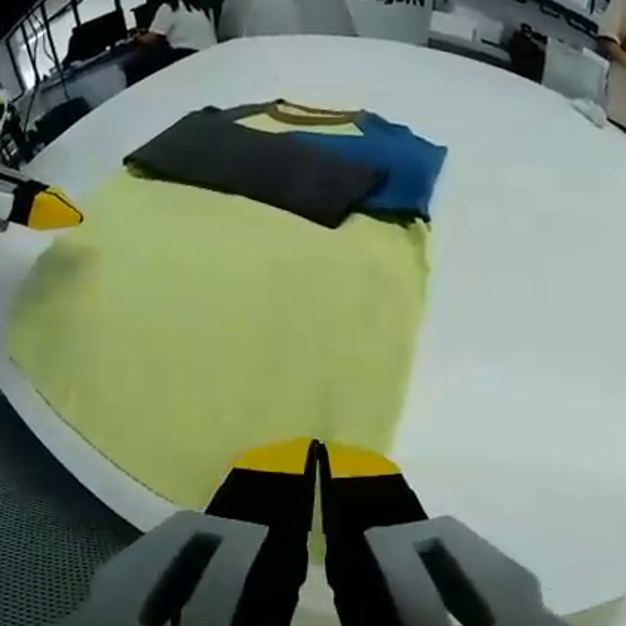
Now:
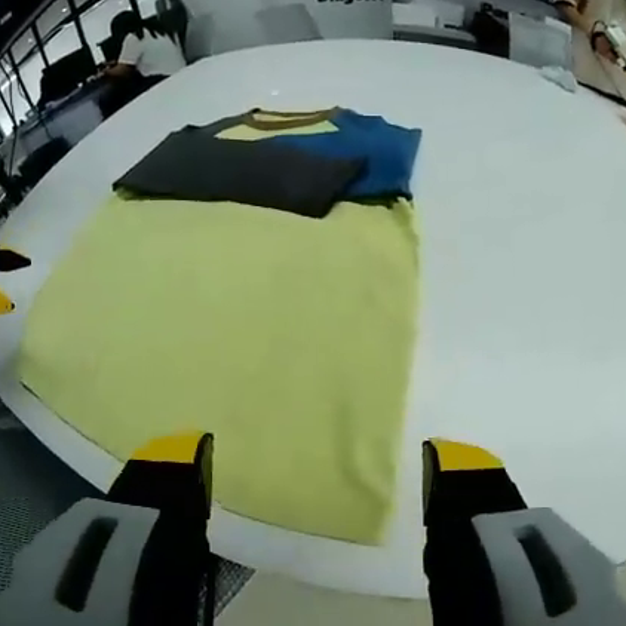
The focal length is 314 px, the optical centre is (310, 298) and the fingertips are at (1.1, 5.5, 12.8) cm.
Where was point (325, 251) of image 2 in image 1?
[334, 262]
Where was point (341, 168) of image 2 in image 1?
[361, 177]
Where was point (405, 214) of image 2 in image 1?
[420, 235]
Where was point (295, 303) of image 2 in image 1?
[296, 315]
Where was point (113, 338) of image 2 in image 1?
[106, 321]
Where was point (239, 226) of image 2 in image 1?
[249, 222]
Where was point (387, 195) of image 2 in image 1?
[405, 214]
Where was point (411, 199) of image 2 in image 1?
[429, 221]
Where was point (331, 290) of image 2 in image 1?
[334, 306]
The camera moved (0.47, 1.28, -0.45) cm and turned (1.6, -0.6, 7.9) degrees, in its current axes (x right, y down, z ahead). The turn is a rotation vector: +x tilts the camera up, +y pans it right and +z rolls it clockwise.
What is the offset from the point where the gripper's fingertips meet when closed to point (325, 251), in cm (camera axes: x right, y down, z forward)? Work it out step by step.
Match in image 1: (334, 262)
Lens distortion: small
With the camera's turn undone = (334, 262) rotated by (-1.6, 0.6, -7.9) degrees = (333, 268)
Shift in y = 268 - 251 = 17 px
Pixels from centre = 268 - 298 = -30 px
Depth = (focal length * move down - pixels from centre * move ahead) / shift = (314 * 1.28 - (-30) * (-0.45)) / 17 = (401.92 - 13.5) / 17 = 388.42 / 17 = 22.8 cm
Right of the camera = (x - centre x) * depth / focal length = (325 - 310) * 22.8 / 314 = 1.1 cm
Down from the camera = (y - centre y) * depth / focal length = (251 - 298) * 22.8 / 314 = -3.4 cm
Offset = (right, down, depth) - fingertips = (1.1, -3.4, 22.8) - (1.1, 5.5, 12.8) = (0.0, -8.9, 10.0) cm
Between the fingers? no
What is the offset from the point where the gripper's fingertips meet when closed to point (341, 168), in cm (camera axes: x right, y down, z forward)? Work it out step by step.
Match in image 1: (361, 177)
Lens distortion: small
With the camera's turn undone = (361, 177) rotated by (-1.6, 0.6, -7.9) degrees = (347, 181)
Shift in y = 181 - 168 = 13 px
Pixels from centre = 181 - 298 = -117 px
Depth = (focal length * move down - pixels from centre * move ahead) / shift = (314 * 1.28 - (-117) * (-0.45)) / 13 = (401.92 - 52.65) / 13 = 349.27 / 13 = 26.9 cm
Right of the camera ~ 2.9 cm
Down from the camera ~ -11.9 cm
Offset = (right, down, depth) - fingertips = (2.9, -11.9, 26.9) - (1.1, 5.5, 12.8) = (1.8, -17.4, 14.1) cm
Between the fingers? no
